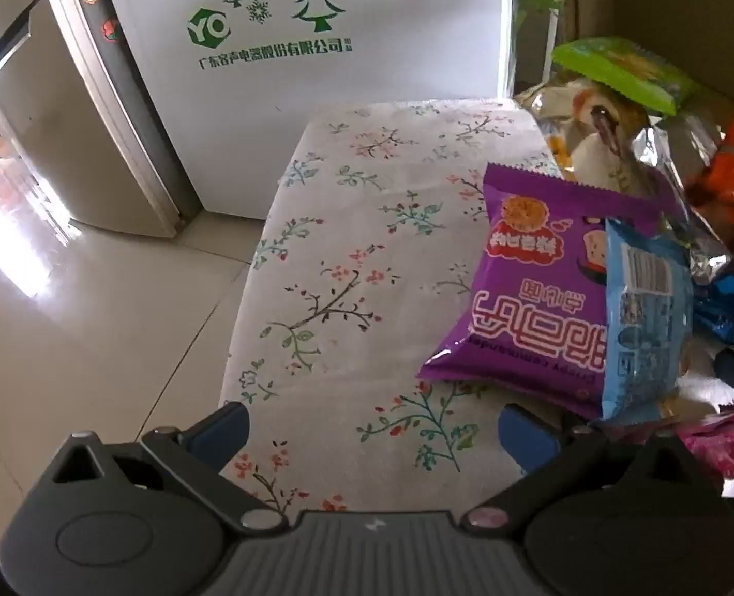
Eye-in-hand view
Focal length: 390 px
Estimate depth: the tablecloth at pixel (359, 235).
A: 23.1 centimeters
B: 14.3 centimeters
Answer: A
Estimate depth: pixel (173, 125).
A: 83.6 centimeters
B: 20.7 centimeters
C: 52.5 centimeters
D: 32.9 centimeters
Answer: C
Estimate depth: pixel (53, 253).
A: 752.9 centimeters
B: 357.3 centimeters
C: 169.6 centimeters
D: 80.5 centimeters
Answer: D
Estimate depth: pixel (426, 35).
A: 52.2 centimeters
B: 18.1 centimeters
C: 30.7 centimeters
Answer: C
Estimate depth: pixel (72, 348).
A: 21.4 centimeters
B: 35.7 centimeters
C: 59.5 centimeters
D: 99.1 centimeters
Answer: C
